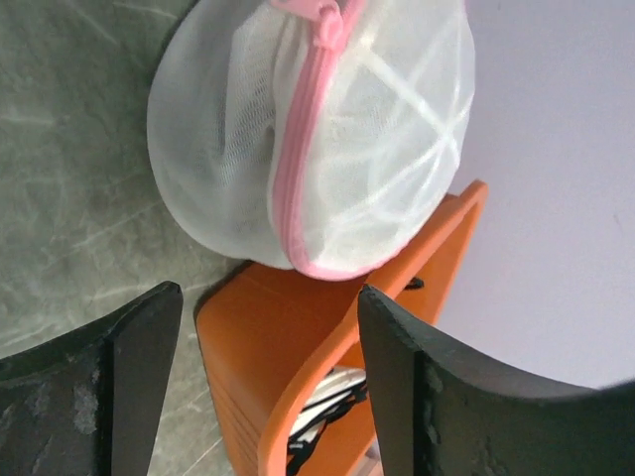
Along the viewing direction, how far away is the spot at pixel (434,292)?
Around 17.5 in.
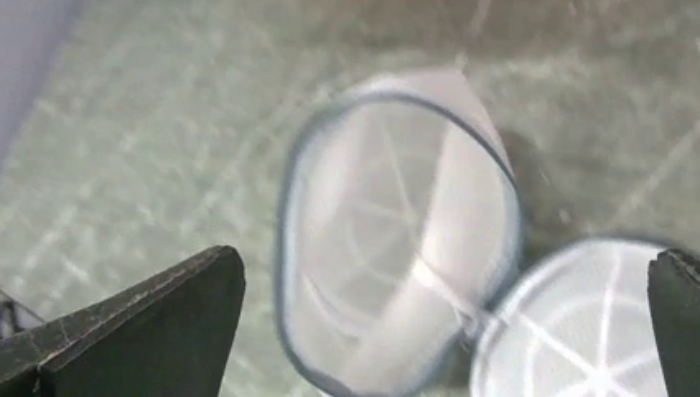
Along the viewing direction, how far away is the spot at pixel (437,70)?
Around 20.2 in.
